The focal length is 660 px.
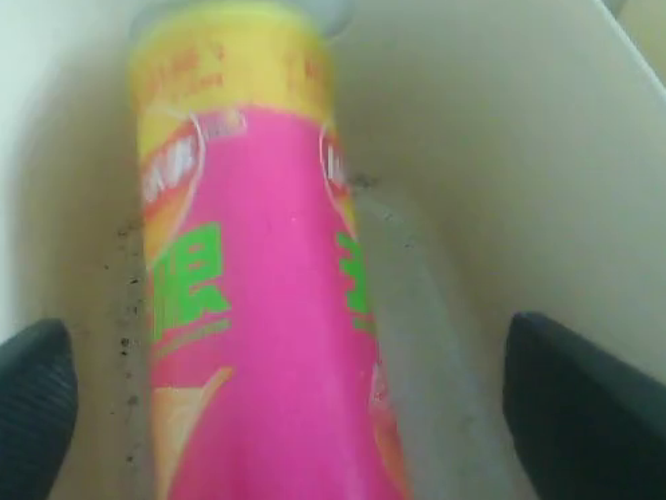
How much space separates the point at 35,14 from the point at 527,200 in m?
0.164

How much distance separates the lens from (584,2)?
191 mm

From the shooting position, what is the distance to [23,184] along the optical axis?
19.4 cm

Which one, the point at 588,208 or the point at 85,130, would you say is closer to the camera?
the point at 588,208

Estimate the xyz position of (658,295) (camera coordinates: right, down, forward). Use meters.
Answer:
(0.083, 0.011, 0.177)

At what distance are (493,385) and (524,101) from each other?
0.389ft

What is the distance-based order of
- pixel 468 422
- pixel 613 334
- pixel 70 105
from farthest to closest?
pixel 468 422 > pixel 70 105 > pixel 613 334

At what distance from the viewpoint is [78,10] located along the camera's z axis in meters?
0.196

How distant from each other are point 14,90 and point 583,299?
0.180 m

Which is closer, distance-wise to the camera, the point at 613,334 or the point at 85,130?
the point at 613,334

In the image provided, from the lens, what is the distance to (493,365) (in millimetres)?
272

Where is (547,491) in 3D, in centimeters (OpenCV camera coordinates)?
(3.4, 3.8, 11.1)

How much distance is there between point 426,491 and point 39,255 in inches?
6.48

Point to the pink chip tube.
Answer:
(268, 363)

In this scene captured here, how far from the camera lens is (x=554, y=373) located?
0.106m

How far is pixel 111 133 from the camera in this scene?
0.242 m

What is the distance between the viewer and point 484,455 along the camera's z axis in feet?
0.870

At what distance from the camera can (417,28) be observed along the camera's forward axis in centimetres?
23.7
